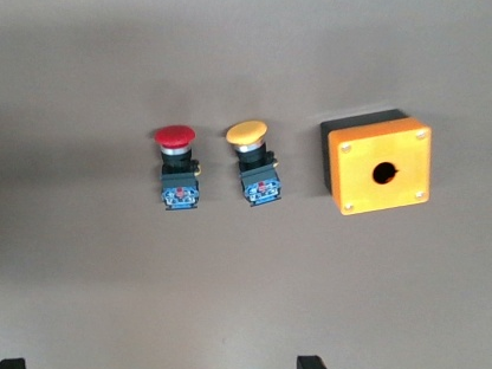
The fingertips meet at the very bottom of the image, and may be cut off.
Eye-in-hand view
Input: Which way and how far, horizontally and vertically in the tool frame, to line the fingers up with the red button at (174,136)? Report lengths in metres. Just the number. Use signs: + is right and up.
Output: -0.003, 0.086
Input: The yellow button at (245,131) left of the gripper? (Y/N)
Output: N
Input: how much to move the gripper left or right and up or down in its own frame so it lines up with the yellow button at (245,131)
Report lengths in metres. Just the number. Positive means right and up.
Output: 0.062, 0.090
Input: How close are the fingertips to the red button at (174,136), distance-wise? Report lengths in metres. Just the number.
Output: 0.283
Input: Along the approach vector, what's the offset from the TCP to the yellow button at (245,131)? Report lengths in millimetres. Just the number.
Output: 267
